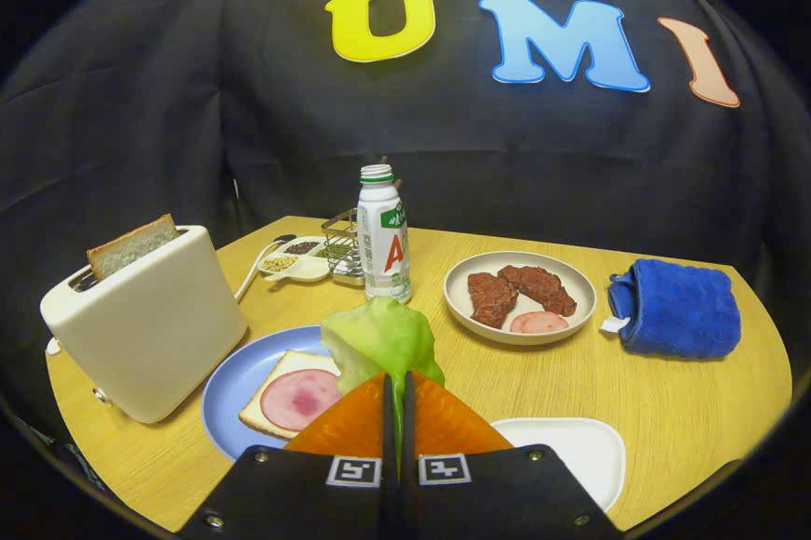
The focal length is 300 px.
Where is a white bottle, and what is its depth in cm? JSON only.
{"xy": [383, 236], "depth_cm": 35.1}
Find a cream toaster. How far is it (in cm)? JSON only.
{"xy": [150, 329], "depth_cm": 19.5}
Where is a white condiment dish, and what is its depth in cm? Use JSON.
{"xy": [295, 262], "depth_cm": 49.8}
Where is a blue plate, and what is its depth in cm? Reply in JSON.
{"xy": [230, 389], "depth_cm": 22.7}
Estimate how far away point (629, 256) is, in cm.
45.1
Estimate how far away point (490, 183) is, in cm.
60.0
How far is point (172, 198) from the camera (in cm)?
68.5
